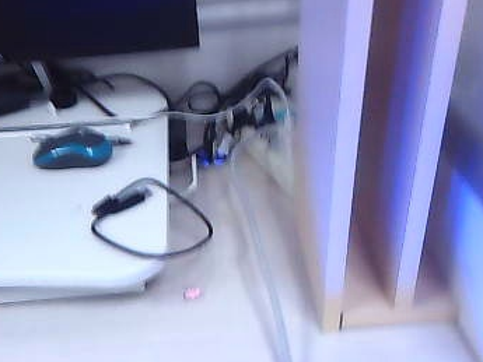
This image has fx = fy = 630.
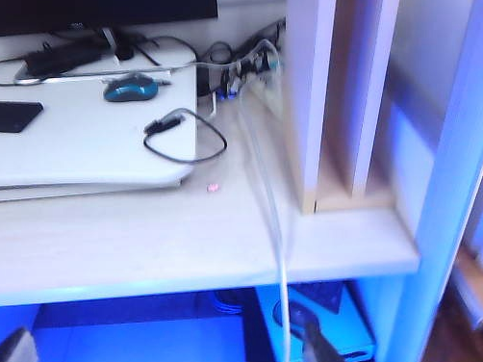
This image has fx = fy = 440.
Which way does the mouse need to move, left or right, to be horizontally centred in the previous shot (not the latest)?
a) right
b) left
a) right

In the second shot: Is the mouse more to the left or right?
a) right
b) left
b) left

